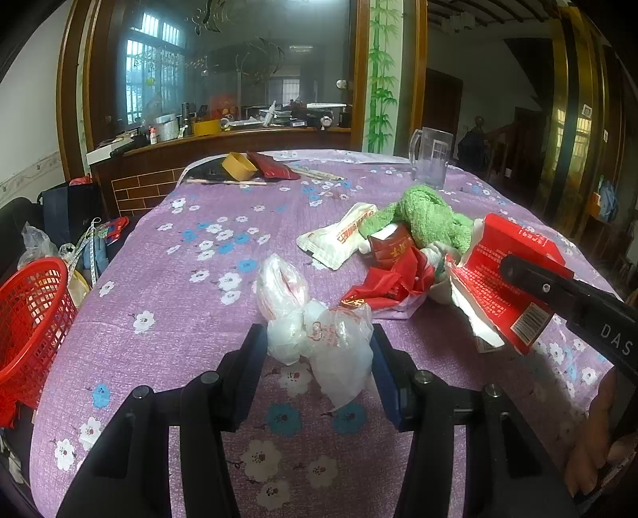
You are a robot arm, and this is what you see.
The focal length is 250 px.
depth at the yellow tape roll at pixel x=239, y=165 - 45.5 centimetres
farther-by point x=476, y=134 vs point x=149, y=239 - 191.1 centimetres
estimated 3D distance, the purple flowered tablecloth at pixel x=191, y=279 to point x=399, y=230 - 22.9 centimetres
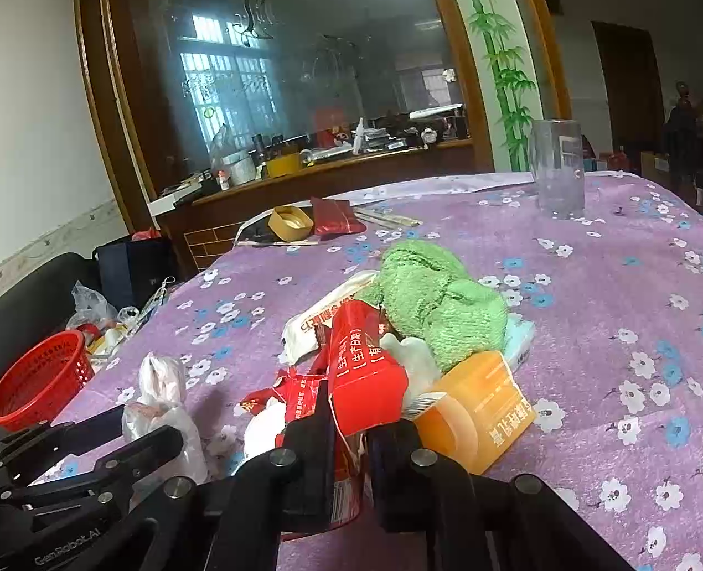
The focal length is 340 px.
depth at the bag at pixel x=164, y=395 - 19.0 centimetres
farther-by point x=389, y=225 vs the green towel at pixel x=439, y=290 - 34.3 centimetres
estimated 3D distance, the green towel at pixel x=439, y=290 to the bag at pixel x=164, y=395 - 19.2 centimetres
